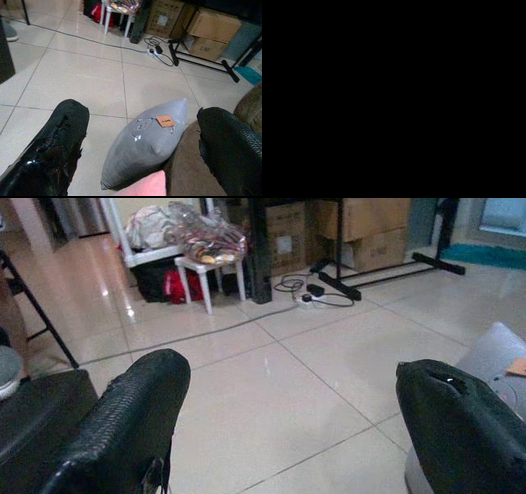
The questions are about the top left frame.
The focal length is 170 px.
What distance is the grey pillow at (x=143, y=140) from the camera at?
In this image, the depth of the grey pillow at (x=143, y=140) is roughly 44.5 cm.
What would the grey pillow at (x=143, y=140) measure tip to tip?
Taking its longest dimension, the grey pillow at (x=143, y=140) measures about 46.9 cm.
